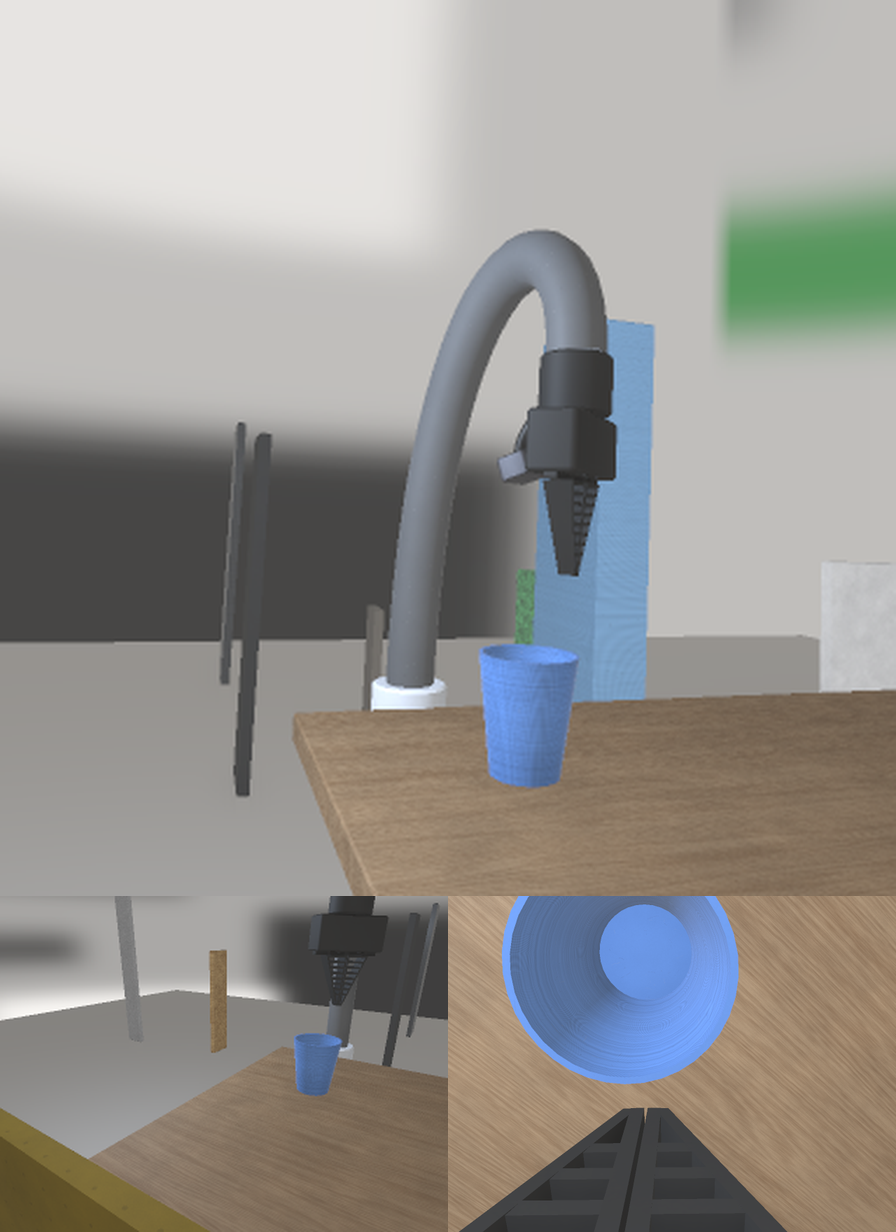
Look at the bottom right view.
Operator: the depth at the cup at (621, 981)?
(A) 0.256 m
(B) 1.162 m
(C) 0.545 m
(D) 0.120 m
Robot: A
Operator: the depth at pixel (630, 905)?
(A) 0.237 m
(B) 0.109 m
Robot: A
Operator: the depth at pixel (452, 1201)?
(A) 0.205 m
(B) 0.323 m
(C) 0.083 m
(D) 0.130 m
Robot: B
